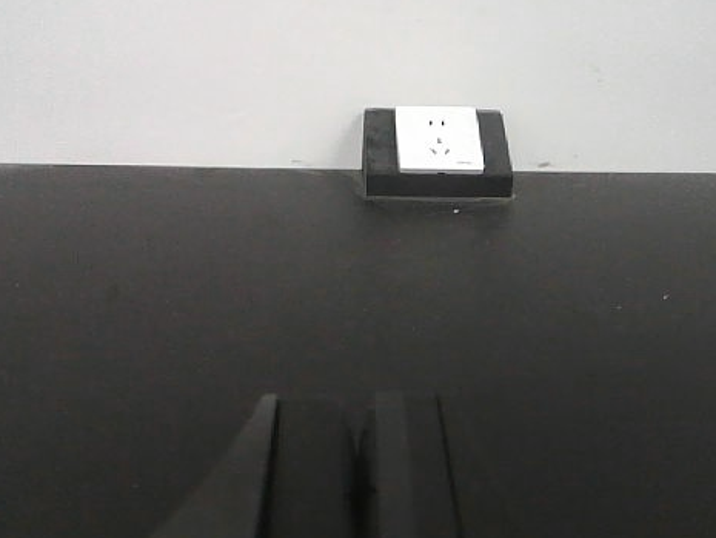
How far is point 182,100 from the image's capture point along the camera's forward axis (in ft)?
2.57

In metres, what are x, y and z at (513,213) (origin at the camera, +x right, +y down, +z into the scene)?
(0.146, -0.052, 0.714)

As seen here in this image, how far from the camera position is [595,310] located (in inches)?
21.39

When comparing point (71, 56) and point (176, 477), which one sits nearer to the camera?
point (176, 477)

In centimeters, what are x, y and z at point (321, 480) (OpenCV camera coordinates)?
(-0.5, 2.7, 9.8)

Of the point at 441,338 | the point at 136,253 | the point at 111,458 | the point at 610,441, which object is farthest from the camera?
the point at 136,253

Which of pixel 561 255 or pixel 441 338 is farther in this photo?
pixel 561 255

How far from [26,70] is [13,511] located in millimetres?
546

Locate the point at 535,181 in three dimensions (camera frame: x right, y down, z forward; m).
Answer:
(0.188, -0.093, 0.805)

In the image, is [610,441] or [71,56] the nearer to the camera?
[610,441]

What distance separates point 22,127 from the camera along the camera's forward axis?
78.6cm

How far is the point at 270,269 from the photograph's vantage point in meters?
0.59

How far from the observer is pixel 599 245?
64.9 cm

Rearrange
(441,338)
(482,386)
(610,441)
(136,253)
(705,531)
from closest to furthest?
(705,531) → (610,441) → (482,386) → (441,338) → (136,253)

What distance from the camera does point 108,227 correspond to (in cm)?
65.3

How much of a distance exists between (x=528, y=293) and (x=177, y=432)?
0.928 feet

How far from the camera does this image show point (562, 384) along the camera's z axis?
455mm

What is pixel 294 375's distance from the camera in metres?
0.45

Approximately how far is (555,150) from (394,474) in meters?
0.78

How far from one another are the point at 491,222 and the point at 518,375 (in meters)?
0.25

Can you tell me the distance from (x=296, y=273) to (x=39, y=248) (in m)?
0.21

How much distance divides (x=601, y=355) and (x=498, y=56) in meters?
0.40

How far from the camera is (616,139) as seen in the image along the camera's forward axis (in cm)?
82.9
